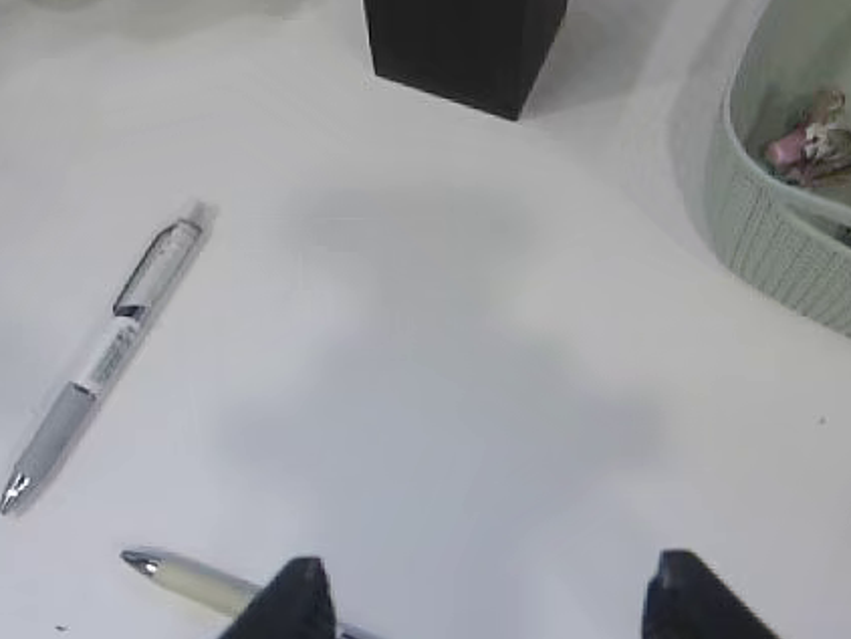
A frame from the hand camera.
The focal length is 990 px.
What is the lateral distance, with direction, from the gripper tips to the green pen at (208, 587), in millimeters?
Estimate: 98 millimeters left.

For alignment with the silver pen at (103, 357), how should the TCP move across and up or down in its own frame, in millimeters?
It's 147 millimeters left and 85 millimeters down.

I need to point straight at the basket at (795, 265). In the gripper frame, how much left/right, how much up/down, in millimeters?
It's 121 millimeters right and 43 millimeters down in the gripper's frame.

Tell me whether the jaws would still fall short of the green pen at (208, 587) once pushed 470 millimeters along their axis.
Nope.

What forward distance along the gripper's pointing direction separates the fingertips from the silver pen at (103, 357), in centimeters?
About 26.8 centimeters, forward only.

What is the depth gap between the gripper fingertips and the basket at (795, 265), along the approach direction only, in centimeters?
The basket at (795, 265) is 25.1 centimeters ahead.

